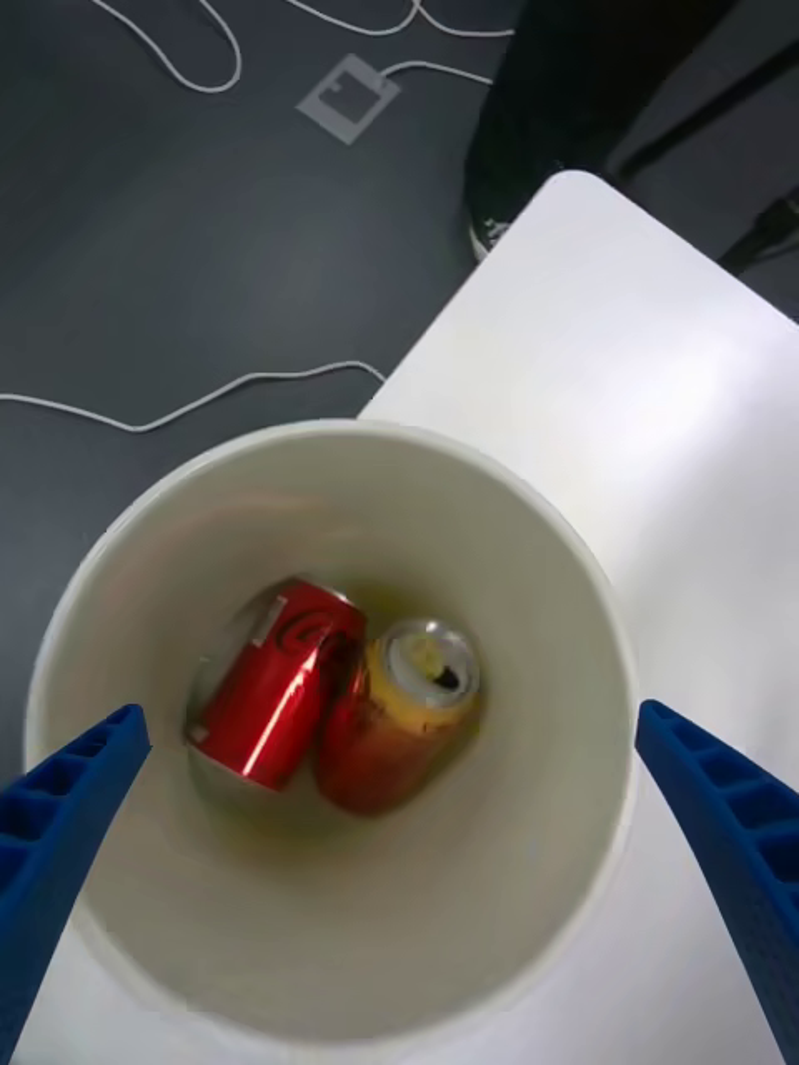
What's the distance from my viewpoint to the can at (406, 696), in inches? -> Approximately 12.6 inches.
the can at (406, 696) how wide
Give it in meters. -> About 0.059 meters.
